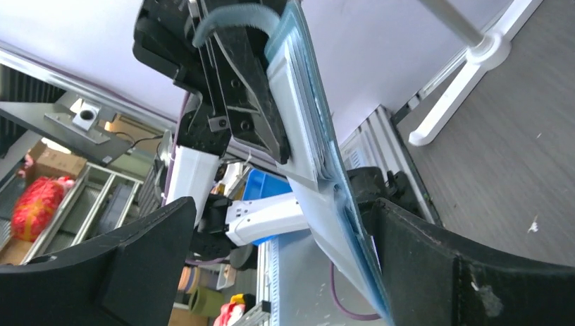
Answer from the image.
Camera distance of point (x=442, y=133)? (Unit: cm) 52.9 centimetres
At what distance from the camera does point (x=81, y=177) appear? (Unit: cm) 368.1 centimetres
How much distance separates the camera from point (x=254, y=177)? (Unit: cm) 99.8 centimetres
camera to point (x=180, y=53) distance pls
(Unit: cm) 27.7 centimetres
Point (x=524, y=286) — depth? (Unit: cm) 5.1 centimetres
